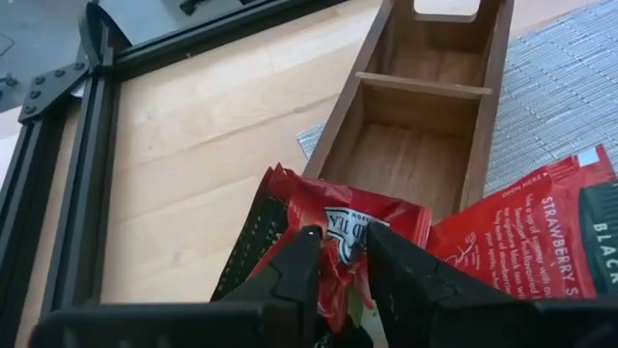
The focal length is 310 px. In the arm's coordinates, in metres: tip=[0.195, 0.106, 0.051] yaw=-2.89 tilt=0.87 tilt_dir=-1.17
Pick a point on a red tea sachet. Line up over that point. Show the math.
Red tea sachet: pixel (335, 207)
Spot straight below the gripper: (340, 231)
Gap right in the picture ~ -0.001 m
Gap up in the picture ~ 0.005 m
Picture right, in the arm's axes = (cos(yaw), sin(yaw)) = (cos(-2.89), sin(-2.89)) = (-0.969, -0.249)
Picture up, in the arm's axes = (-sin(yaw), cos(yaw)) = (0.249, -0.969)
Move = gap right * picture right + gap up * picture up = -0.001 * (-0.969, -0.249) + 0.005 * (0.249, -0.969) = (0.002, -0.005) m
Goal = tip + move = (0.195, 0.106) + (0.002, -0.005) = (0.197, 0.101) m
Distance to move = sqrt(0.002**2 + (-0.005)**2) = 0.005 m
Lined up already (within 0.02 m)? 0.005 < 0.02, so yes
